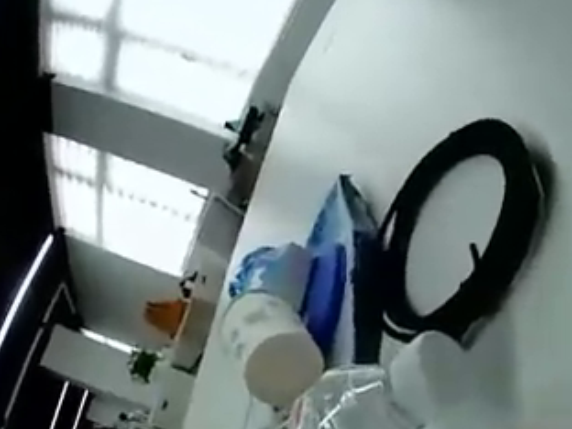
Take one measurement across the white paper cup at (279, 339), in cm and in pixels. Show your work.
Physical span ≈ 5.0 cm
Opposite edges: (241, 364), (303, 325)
Span in the image = sqrt((303 - 241)^2 + (364 - 325)^2) = 73 px
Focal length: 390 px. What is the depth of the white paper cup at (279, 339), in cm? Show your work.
Depth = focal length * physical span / span in the image = 390 * 5.0 / 73 = 26.7 cm
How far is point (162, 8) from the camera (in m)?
2.240
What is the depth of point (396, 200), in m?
0.260
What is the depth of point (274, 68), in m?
2.556
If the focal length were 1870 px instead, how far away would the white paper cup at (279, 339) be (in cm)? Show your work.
Depth = focal length * physical span / span in the image = 1870 * 5.0 / 73 = 128.1 cm
